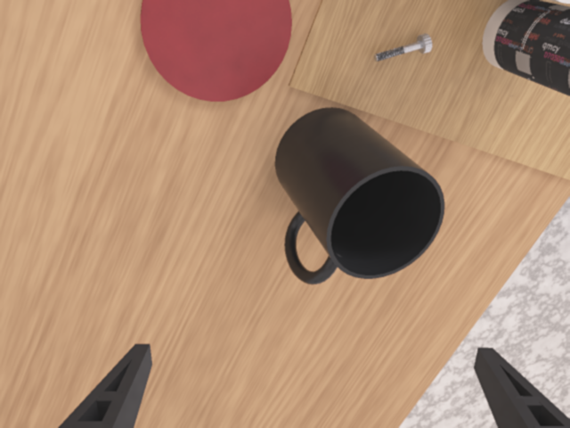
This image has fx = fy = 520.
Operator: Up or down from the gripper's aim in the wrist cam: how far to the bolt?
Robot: Go 5.9 cm up.
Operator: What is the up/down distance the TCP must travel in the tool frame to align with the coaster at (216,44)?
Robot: Estimate: 6.5 cm up.
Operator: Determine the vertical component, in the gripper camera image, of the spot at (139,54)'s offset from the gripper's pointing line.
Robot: That's 5.9 cm up, gripper frame.
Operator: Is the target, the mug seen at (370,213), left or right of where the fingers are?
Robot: Hmm, right.
